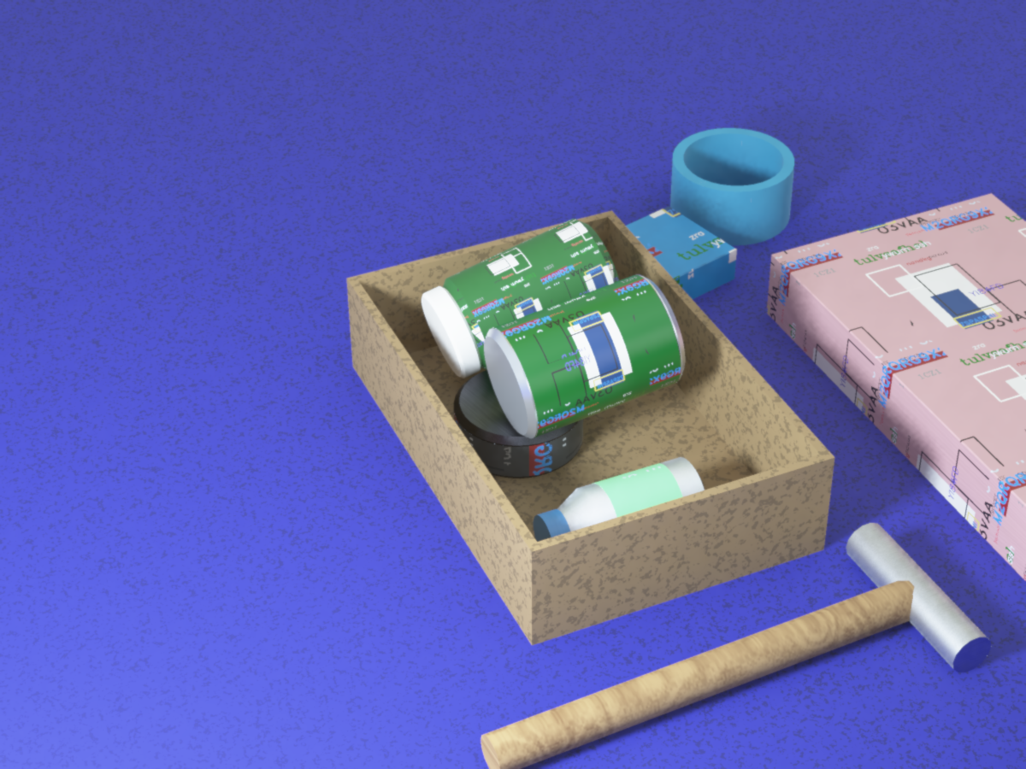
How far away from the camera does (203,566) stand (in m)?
1.246

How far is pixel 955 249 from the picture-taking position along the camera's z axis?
4.669 feet

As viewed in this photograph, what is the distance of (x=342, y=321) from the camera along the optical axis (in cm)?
144.9

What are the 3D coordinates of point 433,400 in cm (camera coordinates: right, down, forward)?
(-5.0, 1.0, 125.5)

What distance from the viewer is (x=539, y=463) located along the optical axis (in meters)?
1.295

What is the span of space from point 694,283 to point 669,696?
16.31 inches

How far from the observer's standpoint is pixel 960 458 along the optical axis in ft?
4.137

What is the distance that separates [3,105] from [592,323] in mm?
685

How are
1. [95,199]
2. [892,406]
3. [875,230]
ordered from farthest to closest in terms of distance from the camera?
1. [95,199]
2. [875,230]
3. [892,406]

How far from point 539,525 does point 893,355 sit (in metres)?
0.277

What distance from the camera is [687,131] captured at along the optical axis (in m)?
1.656

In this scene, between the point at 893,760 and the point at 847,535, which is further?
the point at 847,535

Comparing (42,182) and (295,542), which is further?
(42,182)

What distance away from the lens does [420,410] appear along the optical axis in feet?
4.196

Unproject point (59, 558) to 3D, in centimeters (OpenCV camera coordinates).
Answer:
(-28.2, 10.8, 125.3)

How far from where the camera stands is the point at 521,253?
133.8 cm

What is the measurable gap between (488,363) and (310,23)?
2.068 ft
